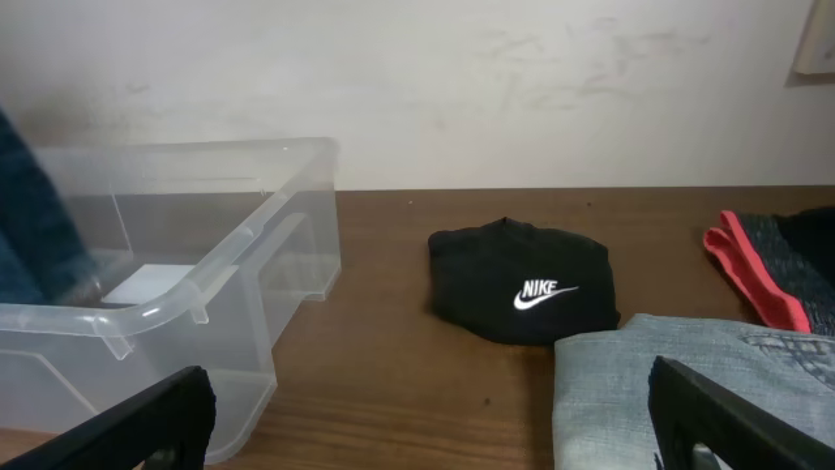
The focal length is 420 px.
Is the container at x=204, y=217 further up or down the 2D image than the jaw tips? In the 2D image, the container at x=204, y=217 appears further up.
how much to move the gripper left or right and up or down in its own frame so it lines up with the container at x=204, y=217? Shift 223 mm left and 97 mm down.
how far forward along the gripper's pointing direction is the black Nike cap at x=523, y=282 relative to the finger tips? Looks like 236 mm.
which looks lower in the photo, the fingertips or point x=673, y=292 In the photo, the fingertips appear lower than point x=673, y=292.
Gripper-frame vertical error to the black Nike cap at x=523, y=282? Go 114 mm down.
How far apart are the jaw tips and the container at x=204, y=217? Looks like 415 mm.
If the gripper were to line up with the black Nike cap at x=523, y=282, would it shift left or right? Right for the black Nike cap at x=523, y=282.
